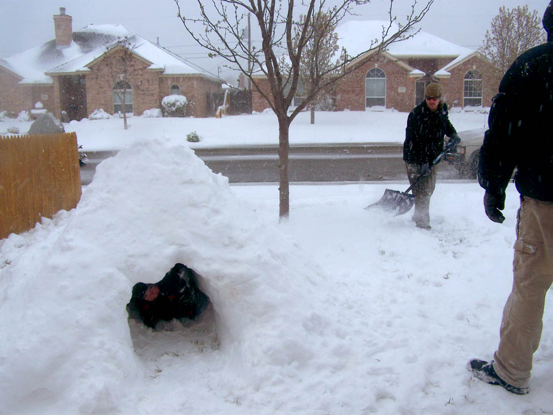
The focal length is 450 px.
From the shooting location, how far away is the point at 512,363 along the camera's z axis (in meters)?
2.60

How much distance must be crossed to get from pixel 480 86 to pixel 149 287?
29.5m

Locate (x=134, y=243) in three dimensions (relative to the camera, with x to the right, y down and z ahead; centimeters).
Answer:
(-100, 25, 321)

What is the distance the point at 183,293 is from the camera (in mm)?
3943

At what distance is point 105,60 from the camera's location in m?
27.2

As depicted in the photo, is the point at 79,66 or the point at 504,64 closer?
the point at 504,64

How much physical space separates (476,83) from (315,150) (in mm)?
17359

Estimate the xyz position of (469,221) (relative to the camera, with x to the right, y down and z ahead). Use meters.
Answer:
(2.58, 0.18, 6.05)

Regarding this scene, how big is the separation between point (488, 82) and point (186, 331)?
86.2 ft

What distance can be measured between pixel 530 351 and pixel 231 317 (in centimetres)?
190

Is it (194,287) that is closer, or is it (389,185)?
(194,287)

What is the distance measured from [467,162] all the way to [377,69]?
66.7 feet

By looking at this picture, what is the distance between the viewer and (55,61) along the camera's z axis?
31.5 m

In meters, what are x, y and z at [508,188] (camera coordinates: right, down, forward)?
(3.98, -0.32, 7.77)

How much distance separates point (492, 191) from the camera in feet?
8.45

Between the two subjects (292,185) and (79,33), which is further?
(79,33)

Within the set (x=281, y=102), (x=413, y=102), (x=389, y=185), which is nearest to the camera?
(x=281, y=102)

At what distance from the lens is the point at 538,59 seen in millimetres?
2365

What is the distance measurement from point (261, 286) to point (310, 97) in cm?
313

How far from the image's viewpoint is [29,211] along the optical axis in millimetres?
6980

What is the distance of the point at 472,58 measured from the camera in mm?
29438

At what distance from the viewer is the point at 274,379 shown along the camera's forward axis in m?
2.79

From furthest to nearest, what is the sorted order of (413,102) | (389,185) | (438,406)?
(413,102)
(389,185)
(438,406)
